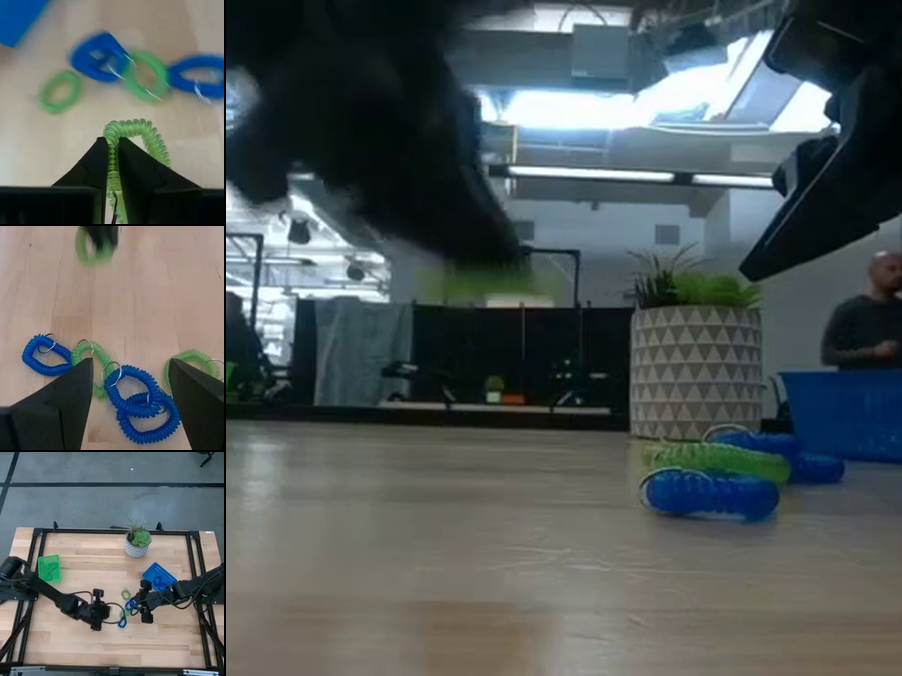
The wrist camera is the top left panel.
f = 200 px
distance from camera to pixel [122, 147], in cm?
9.2 cm
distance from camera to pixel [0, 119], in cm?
25.2 cm
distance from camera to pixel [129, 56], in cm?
20.8 cm
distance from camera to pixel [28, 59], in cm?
27.5 cm
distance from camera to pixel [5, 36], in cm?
27.3 cm
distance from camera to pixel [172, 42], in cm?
20.8 cm
